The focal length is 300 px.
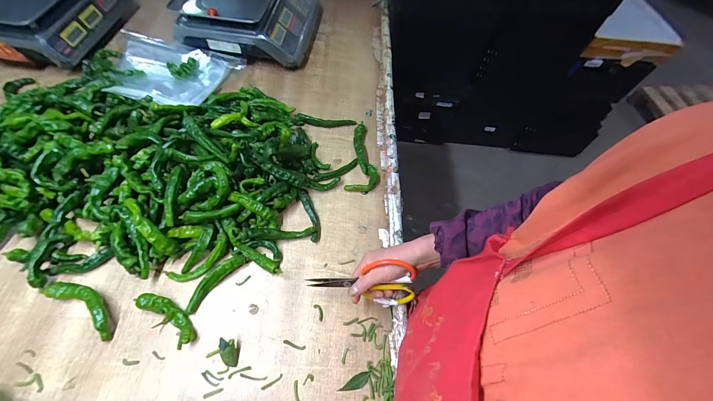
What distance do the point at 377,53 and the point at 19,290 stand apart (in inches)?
38.88

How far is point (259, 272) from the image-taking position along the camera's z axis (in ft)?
1.84

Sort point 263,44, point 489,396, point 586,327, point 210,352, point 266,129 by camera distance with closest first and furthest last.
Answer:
point 586,327, point 489,396, point 210,352, point 266,129, point 263,44

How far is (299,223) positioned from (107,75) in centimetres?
64.8

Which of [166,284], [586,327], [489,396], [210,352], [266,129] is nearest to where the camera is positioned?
[586,327]

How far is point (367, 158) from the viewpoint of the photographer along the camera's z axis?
2.320 ft

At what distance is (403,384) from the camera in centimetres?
40.0

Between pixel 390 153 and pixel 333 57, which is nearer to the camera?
pixel 390 153

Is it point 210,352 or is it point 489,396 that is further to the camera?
point 210,352

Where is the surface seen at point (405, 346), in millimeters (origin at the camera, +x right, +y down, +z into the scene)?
(68, 202, 416)

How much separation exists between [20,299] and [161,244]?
252 mm

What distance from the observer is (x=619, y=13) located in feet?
4.14

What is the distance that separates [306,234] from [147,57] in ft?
2.33

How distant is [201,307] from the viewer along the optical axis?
0.52m

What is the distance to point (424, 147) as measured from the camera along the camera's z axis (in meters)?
1.81

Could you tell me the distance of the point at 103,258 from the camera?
549mm

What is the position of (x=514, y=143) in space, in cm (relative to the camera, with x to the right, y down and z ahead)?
(95.8, -34.7, 182.8)

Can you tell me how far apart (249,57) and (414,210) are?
41.87 inches

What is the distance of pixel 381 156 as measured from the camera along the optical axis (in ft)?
2.32

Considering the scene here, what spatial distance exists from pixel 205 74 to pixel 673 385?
96.4 cm

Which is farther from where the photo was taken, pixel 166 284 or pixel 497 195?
pixel 497 195

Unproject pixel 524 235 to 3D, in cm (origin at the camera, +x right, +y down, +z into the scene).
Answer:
(16.2, 3.3, 28.9)

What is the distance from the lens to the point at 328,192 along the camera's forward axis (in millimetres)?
657
